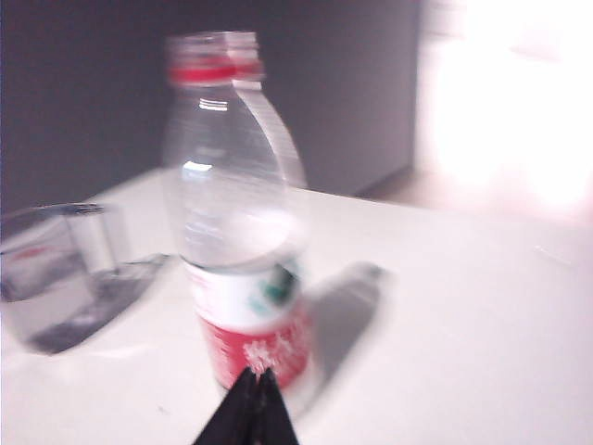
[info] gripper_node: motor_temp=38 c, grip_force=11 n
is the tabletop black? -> no, the tabletop is white.
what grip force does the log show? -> 11 n
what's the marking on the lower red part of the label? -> there's a white, blurry splash or flower-like mark on the red.
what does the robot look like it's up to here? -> reaching for the bottle
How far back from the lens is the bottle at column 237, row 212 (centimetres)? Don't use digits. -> Twenty centimetres.
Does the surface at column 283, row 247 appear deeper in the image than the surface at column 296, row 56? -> No.
